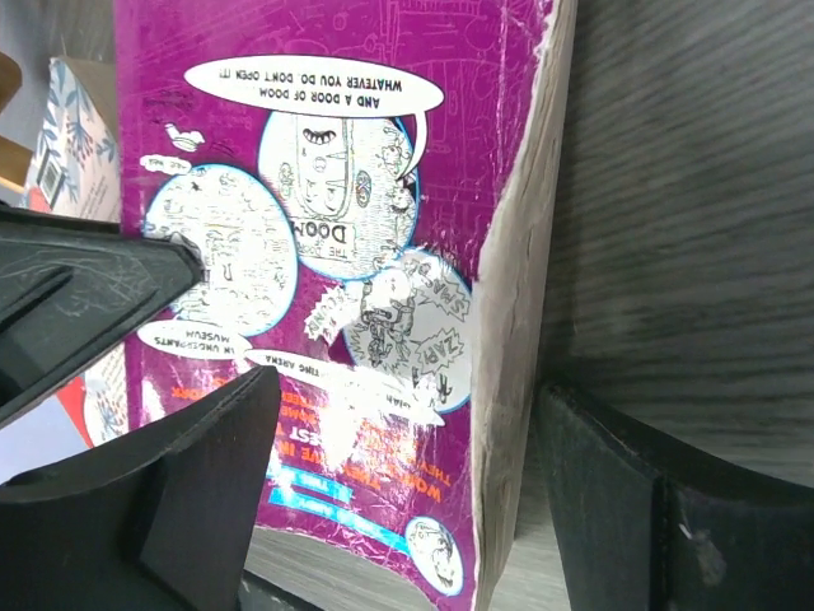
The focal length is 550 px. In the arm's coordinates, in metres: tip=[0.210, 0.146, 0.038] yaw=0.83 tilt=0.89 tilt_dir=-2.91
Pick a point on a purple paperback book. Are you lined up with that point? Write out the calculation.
Purple paperback book: pixel (324, 115)
Spot straight below the gripper: (403, 378)
Error right in the picture ≈ -0.019 m
Error up in the picture ≈ 0.067 m
Picture right, in the arm's axes = (cos(yaw), sin(yaw)) = (cos(0.83), sin(0.83)) = (0.675, 0.738)
Picture up, in the arm's axes = (-sin(yaw), cos(yaw)) = (-0.738, 0.675)
Move = error right × picture right + error up × picture up = -0.019 × (0.675, 0.738) + 0.067 × (-0.738, 0.675) = (-0.062, 0.031) m
Target = tip + move = (0.210, 0.146) + (-0.062, 0.031) = (0.148, 0.177) m
Length of the move = √((-0.062)² + 0.031²) = 0.069 m
Lined up (within 0.02 m)? 0.069 ≥ 0.02, so no
